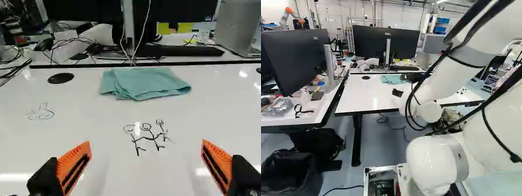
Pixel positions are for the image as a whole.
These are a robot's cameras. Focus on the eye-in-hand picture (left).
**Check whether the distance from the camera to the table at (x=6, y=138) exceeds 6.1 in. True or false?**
true

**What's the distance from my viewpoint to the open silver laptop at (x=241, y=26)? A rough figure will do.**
65 cm

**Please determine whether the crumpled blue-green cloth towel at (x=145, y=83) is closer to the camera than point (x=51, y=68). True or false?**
true

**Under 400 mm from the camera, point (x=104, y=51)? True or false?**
false

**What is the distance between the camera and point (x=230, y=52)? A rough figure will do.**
72 cm

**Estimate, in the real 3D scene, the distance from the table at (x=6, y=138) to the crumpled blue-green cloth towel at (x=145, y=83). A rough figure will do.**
38 cm

